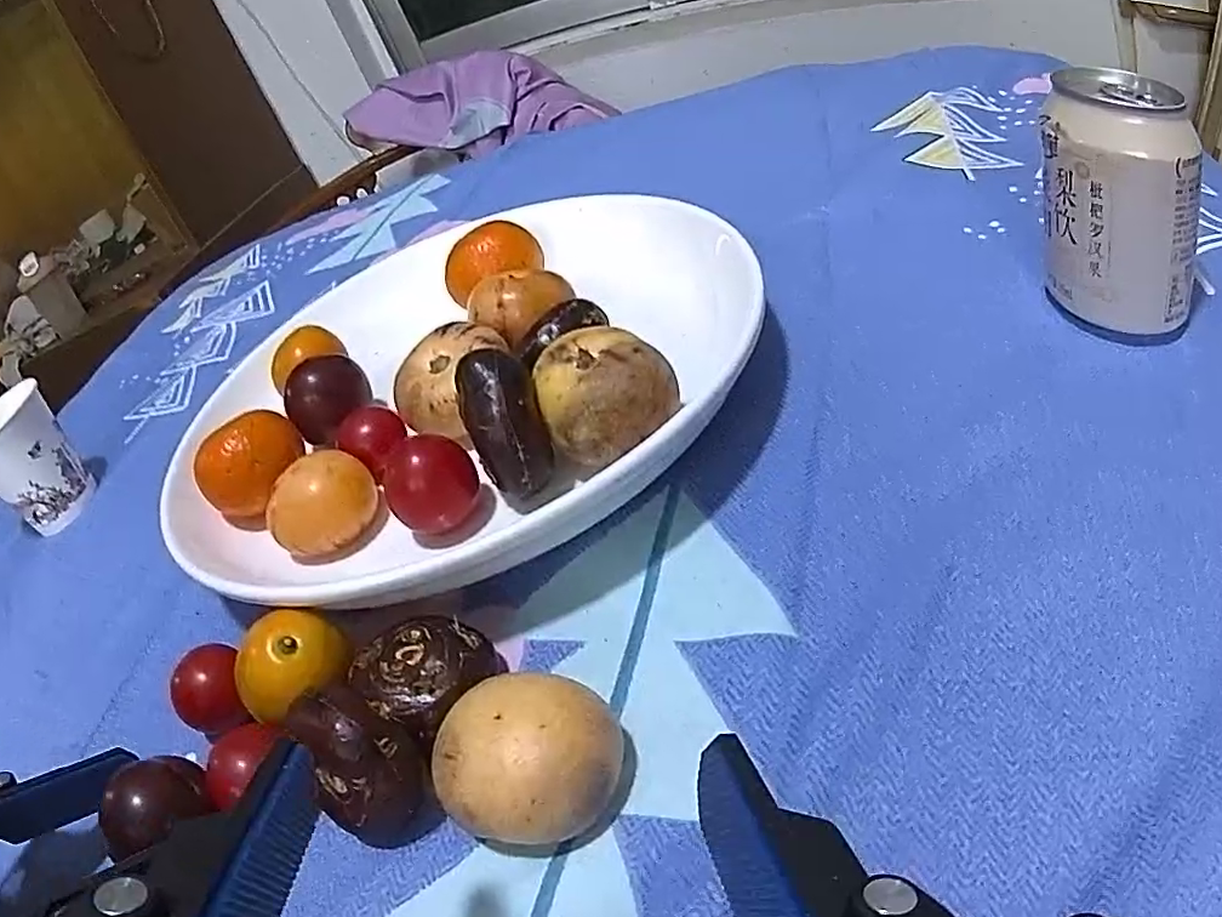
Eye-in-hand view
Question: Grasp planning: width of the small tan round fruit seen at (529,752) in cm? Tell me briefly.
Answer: 4.3 cm

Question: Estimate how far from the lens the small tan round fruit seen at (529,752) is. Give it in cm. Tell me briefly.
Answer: 15.7 cm from the camera.

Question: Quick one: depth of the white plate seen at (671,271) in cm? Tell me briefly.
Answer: Maybe 29.4 cm.

